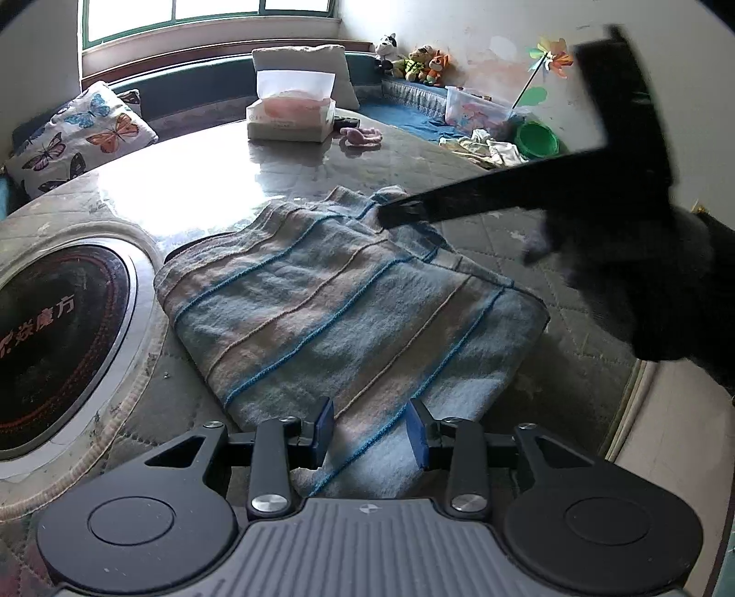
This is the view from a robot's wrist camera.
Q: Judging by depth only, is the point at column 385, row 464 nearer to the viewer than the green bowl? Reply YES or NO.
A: YES
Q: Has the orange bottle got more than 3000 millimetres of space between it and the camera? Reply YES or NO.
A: I'd need a view that shows the orange bottle, and this one doesn't.
